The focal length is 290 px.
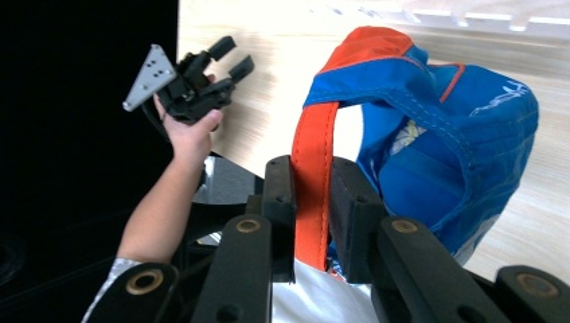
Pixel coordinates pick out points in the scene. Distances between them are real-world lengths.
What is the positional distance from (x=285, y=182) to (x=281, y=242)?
0.060 feet

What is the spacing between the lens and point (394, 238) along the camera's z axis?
6.7cm

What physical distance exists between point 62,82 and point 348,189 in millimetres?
868

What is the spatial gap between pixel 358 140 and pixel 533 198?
17.6cm

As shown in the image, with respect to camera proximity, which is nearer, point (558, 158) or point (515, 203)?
point (558, 158)

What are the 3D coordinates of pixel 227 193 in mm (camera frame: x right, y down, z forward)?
(-312, 172, 1634)

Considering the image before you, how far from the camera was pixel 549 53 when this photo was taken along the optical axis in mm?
234

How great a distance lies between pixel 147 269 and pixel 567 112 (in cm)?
31.7

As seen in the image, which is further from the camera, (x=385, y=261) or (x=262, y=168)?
(x=262, y=168)

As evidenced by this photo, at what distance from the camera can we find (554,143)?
0.796ft

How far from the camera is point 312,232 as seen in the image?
11.3 centimetres

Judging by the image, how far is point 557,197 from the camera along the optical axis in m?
0.248

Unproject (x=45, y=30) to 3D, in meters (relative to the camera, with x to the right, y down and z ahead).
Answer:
(-0.542, -0.300, 0.658)

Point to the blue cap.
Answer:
(444, 155)

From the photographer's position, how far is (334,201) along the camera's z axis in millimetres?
95

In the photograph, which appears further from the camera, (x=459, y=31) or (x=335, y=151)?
(x=335, y=151)

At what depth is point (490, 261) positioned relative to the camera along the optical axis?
0.290 m

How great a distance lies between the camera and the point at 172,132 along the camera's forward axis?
433mm
